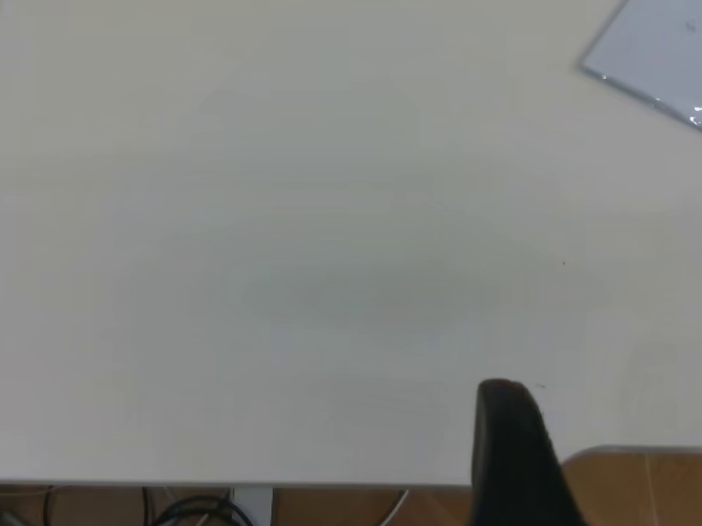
Length of the straight line joining the wooden floor near (670, 499) and the spot at (384, 226), in m?
Answer:
approximately 0.830 metres
Is the spot at (96, 378) more remote from the camera than the wooden floor near (670, 499)?
Answer:
no
Would you say the bag near (689, 31) is behind the spot at (371, 483), depth-wise, from the camera's view?
Answer:
yes
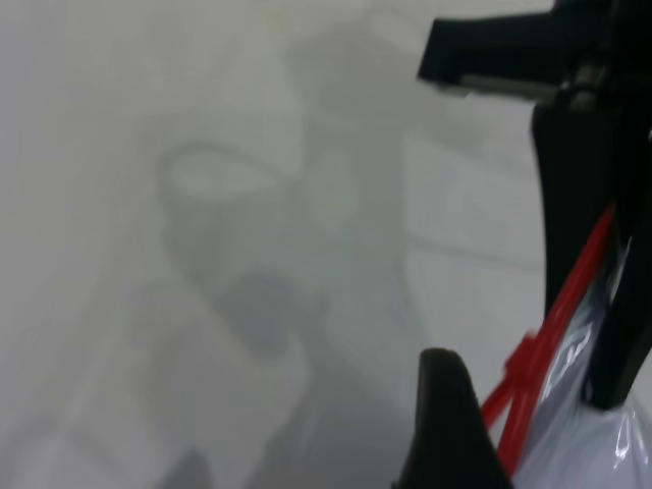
Length of the straight line joining the spot at (147, 452) and the spot at (523, 322), in m?
Answer:
approximately 0.204 metres
Is the spot at (172, 184) more remote from the camera than the spot at (523, 322)?
Answer:
no
Would you say the spot at (434, 219) is behind the spot at (8, 259), depth-wise, from the camera's view?
Answer:
yes
